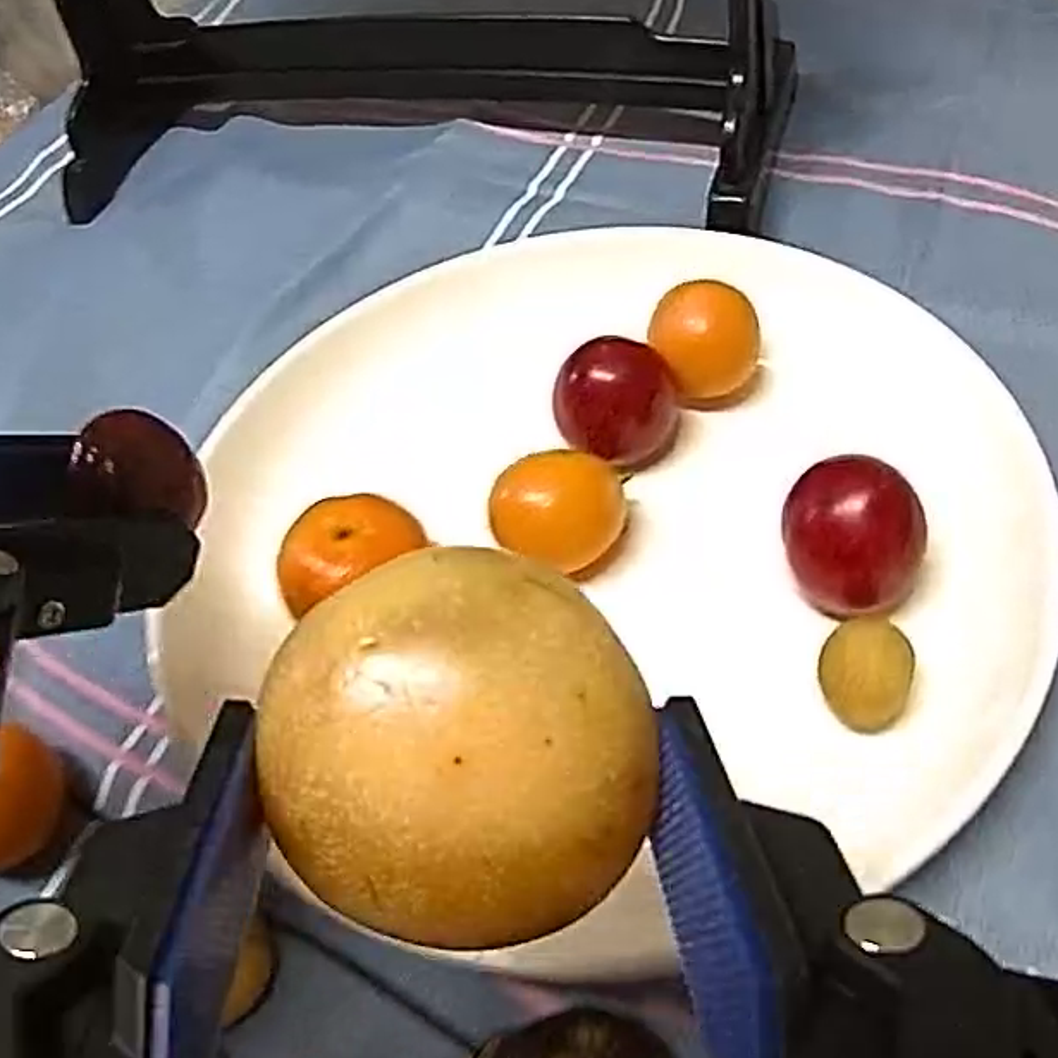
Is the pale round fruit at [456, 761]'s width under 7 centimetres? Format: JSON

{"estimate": true}

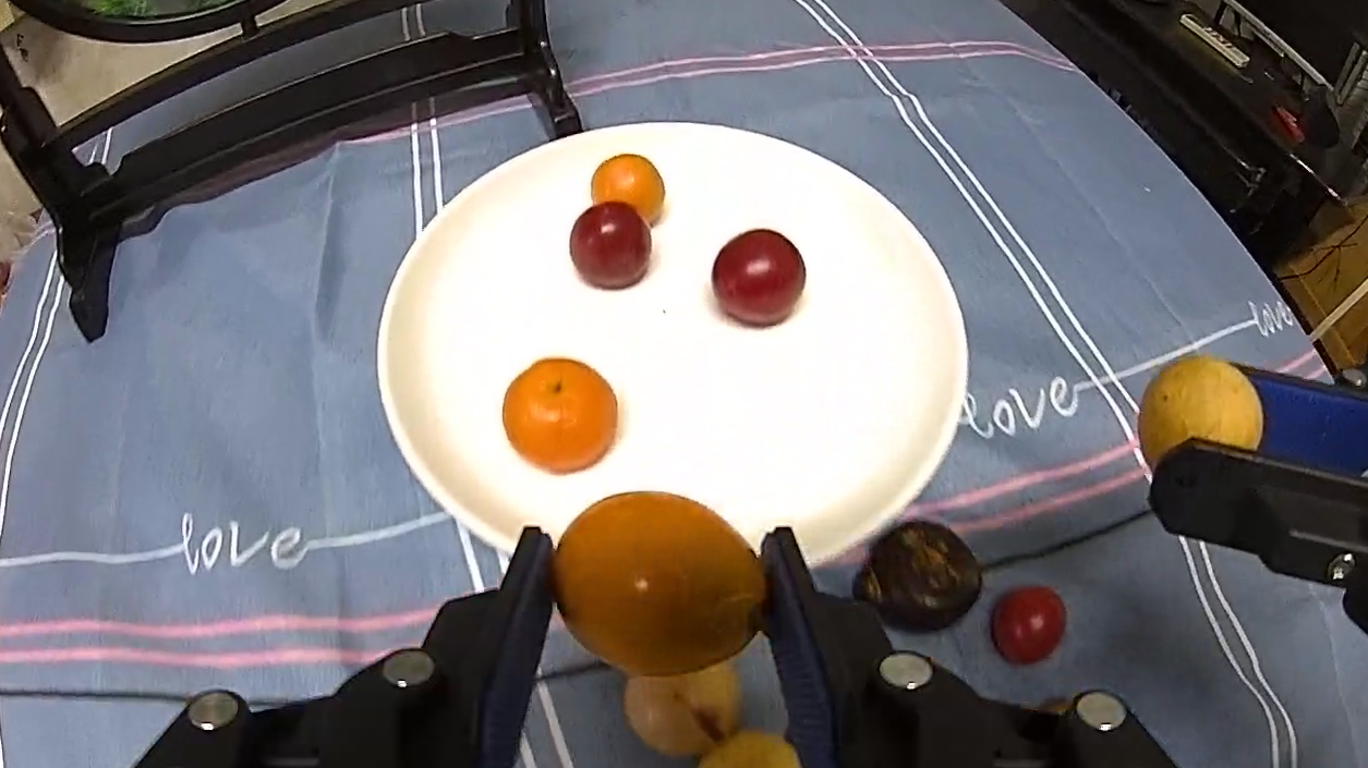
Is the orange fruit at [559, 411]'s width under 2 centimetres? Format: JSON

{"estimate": false}

